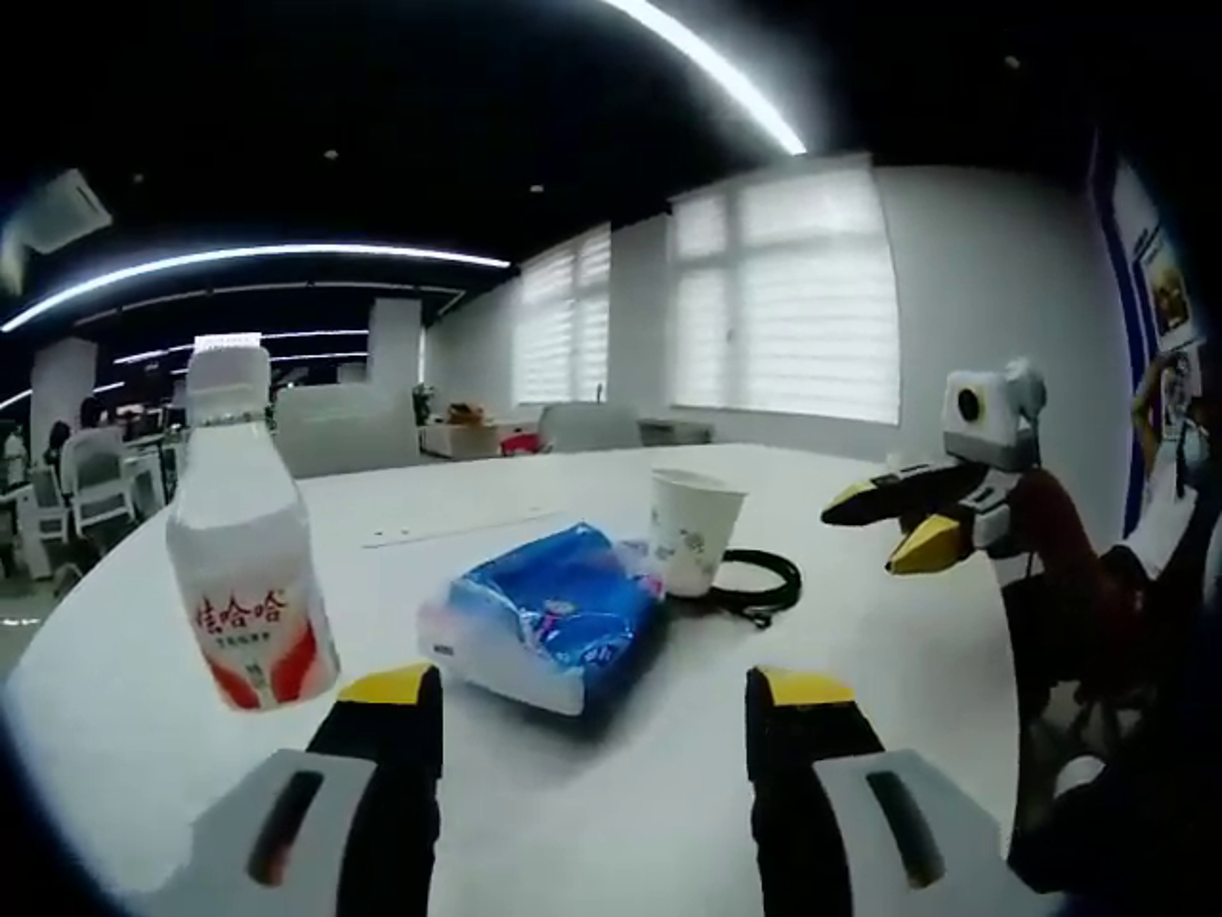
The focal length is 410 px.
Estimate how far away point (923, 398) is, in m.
1.684
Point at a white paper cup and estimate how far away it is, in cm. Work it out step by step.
Location: (697, 507)
Edges: (649, 531), (729, 537)
Apparent span = √((729 − 649)² + (537 − 531)²) = 80 px
Actual span ≈ 5.8 cm
Depth = focal length × actual span / apparent span = 410 × 5.8 / 80 = 29.7 cm
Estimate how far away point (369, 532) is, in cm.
45.0
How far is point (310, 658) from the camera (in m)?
0.096
